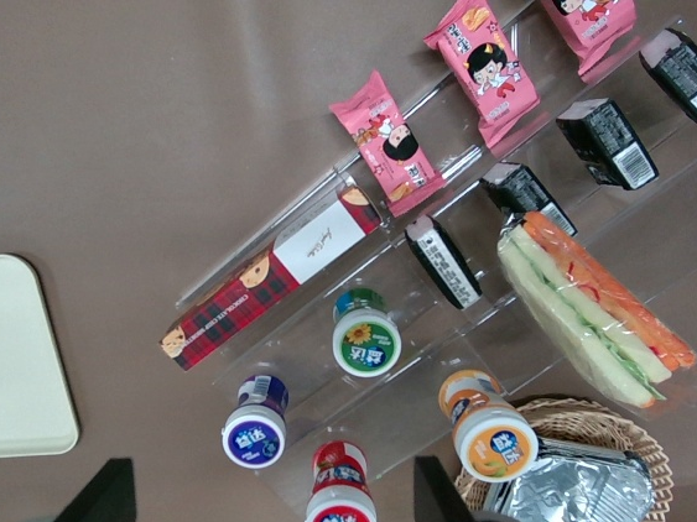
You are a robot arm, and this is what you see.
[INFO] the sandwich at [613, 339] depth estimate: 0.309 metres
[INFO] sideways and up-down TCP shift to the sandwich at [613, 339]: 0.208 metres right, 0.006 metres up
